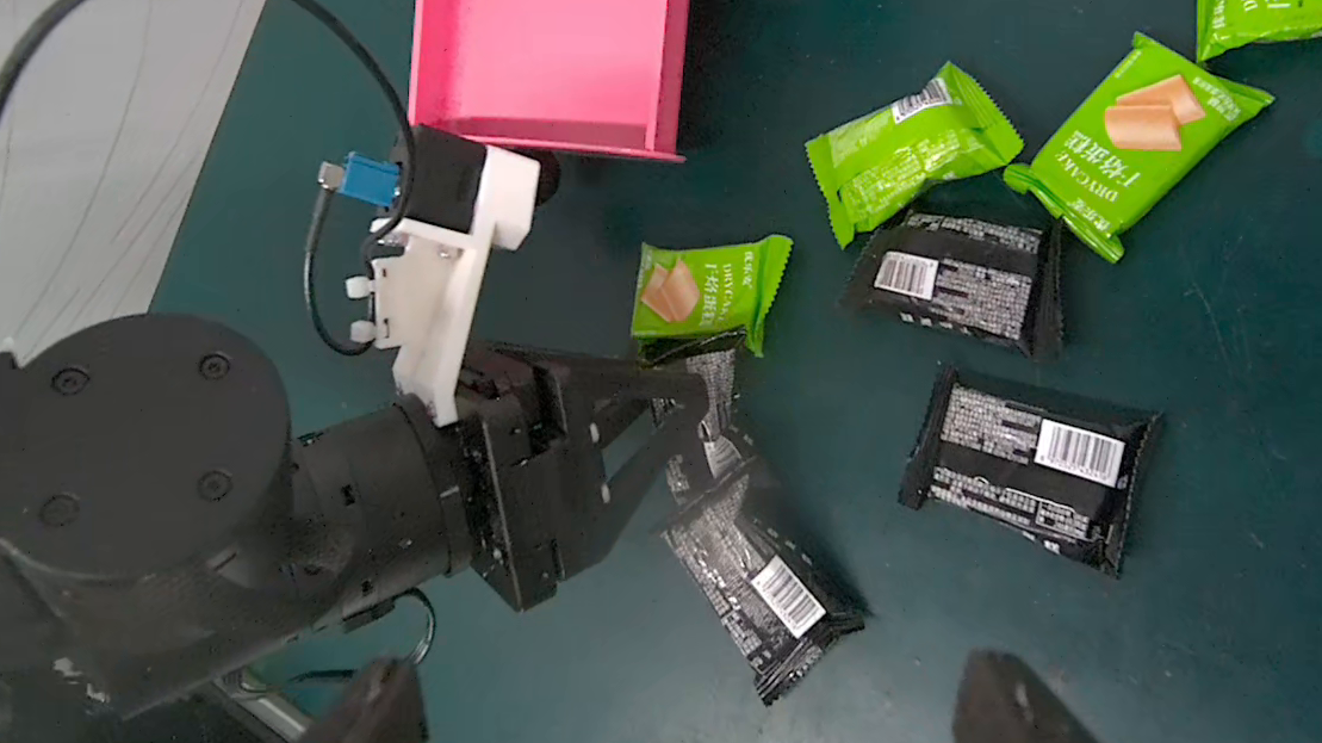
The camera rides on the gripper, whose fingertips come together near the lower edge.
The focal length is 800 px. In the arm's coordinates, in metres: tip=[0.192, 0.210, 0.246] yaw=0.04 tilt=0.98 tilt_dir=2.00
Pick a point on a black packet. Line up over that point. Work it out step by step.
Black packet: pixel (1024, 454)
Going straight down, the gripper lands at: (1005, 665)
Offset right in the image ≈ 0.019 m
Offset up in the image ≈ 0.066 m
Image right, in the arm's axes = (cos(yaw), sin(yaw)) = (cos(0.04), sin(0.04)) = (0.999, 0.040)
Image up, in the arm's axes = (-sin(yaw), cos(yaw)) = (-0.040, 0.999)
Move = offset right · image right + offset up · image up = 0.019 · (0.999, 0.040) + 0.066 · (-0.040, 0.999) = (0.016, 0.067) m
Goal = tip + move = (0.192, 0.210) + (0.016, 0.067) = (0.208, 0.277) m
Length of the move = √(0.016² + 0.067²) = 0.069 m
Lined up to begin with (within 0.02 m)? 0.069 ≥ 0.02, so no
